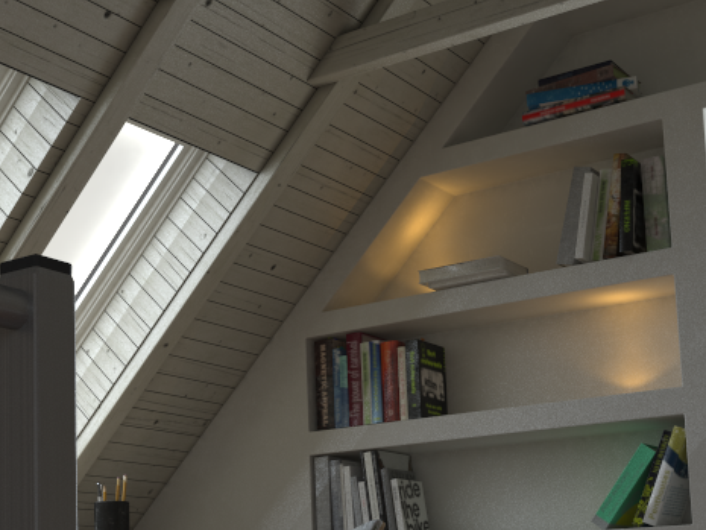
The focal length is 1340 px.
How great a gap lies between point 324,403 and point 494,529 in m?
0.58

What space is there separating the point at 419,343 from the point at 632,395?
0.62 m

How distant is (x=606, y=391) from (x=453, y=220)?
2.20ft

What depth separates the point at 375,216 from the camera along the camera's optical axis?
3.72 meters

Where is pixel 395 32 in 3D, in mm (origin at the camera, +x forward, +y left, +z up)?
(3151, -91, 522)

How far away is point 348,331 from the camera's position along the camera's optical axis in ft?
12.2

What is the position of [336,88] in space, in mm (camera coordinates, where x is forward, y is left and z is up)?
(3284, 44, 416)

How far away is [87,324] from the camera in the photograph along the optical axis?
353 centimetres

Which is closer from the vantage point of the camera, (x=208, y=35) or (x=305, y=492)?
(x=208, y=35)

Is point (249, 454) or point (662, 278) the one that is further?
point (249, 454)

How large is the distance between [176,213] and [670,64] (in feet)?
4.31

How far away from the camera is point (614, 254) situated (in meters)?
3.36

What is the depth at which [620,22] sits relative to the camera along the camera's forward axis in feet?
12.1

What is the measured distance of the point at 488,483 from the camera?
3604 mm

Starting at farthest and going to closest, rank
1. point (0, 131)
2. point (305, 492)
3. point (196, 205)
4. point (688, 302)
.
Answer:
point (305, 492) → point (196, 205) → point (688, 302) → point (0, 131)

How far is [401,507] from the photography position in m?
3.53

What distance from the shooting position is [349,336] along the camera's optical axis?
12.2 feet

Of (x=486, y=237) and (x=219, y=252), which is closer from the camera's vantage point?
(x=219, y=252)

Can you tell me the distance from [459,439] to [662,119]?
922 millimetres

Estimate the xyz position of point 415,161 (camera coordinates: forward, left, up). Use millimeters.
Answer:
(3689, -163, 272)

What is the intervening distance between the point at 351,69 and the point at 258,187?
370 millimetres

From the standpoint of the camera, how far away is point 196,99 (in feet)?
10.00

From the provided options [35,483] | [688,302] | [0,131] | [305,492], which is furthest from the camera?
[305,492]
